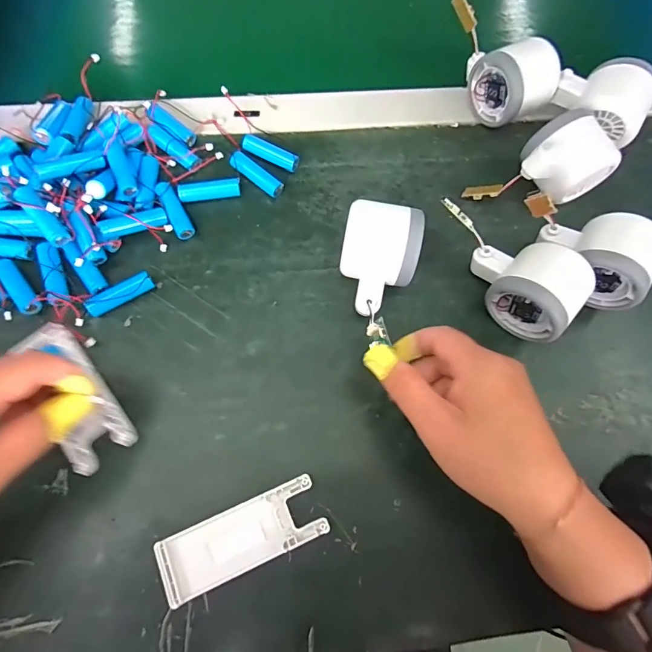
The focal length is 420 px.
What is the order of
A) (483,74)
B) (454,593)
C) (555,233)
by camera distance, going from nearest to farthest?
(454,593) → (555,233) → (483,74)

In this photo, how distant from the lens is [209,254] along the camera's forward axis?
13.54 inches

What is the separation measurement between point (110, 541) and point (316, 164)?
332 millimetres

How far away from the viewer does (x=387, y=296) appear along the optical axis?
1.113 ft

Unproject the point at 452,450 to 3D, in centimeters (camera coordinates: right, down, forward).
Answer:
(6.7, 6.6, 22.2)

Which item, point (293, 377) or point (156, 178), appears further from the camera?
point (156, 178)

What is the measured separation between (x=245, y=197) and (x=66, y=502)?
265 mm

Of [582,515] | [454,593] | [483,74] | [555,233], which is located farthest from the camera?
[483,74]

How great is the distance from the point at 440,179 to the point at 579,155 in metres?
0.108

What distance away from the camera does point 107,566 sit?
272 mm

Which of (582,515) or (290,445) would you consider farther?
(290,445)

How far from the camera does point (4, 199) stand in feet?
1.017

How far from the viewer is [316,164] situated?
374 millimetres

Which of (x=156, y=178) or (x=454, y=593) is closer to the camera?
(x=454, y=593)

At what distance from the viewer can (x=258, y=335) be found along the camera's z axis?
324 millimetres

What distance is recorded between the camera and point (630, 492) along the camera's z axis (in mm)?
230

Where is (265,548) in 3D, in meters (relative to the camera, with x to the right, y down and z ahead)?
(-0.040, 0.147, 0.276)

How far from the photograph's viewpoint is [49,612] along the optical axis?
26.3 cm

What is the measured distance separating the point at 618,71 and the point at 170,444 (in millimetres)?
470

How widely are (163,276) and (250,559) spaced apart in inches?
8.56

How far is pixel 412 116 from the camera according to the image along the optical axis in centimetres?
39.5

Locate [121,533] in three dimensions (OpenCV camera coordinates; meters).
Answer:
(-0.136, 0.138, 0.277)

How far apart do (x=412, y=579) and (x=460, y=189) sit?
0.311 m
